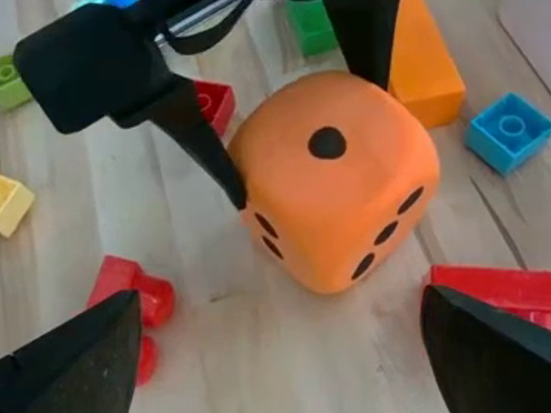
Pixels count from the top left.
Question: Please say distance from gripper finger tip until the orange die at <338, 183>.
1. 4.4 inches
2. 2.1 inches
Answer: 1

